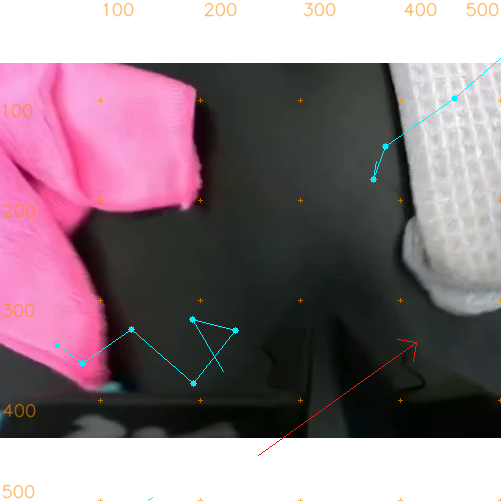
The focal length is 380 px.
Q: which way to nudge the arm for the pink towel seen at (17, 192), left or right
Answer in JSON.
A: {"result": "left"}
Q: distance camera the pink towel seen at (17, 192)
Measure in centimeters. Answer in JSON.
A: {"result_cm": 17.6}
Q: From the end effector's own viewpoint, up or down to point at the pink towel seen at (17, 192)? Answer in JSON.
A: {"result": "up"}
